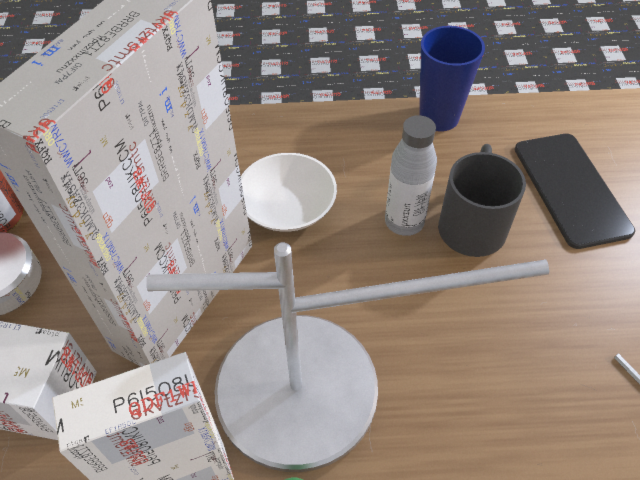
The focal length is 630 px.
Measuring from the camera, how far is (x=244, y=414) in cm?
55.5

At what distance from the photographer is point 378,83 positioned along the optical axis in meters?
1.97

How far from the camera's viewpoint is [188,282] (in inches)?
16.43

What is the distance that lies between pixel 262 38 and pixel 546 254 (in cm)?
165.1

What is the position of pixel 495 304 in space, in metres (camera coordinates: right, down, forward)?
(0.175, 0.064, 0.633)

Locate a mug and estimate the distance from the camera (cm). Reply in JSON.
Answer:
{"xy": [485, 188], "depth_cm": 68.3}

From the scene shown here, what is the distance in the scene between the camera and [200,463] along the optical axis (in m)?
0.47

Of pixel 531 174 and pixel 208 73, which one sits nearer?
pixel 208 73

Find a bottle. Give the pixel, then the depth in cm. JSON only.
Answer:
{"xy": [411, 177], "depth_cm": 60.9}

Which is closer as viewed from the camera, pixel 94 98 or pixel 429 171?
pixel 94 98

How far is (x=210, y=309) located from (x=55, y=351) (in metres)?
0.16

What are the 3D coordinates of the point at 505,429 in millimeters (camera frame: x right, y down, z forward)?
(164, 167, 558)

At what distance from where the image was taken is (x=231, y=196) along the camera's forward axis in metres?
0.59

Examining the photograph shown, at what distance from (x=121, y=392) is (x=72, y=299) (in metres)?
0.28

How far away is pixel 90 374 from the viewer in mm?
581

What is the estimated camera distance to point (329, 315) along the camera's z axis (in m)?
0.63

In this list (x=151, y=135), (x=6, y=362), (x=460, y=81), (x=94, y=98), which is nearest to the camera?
(x=94, y=98)

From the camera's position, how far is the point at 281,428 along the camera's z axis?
547 mm

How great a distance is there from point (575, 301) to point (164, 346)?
15.90 inches
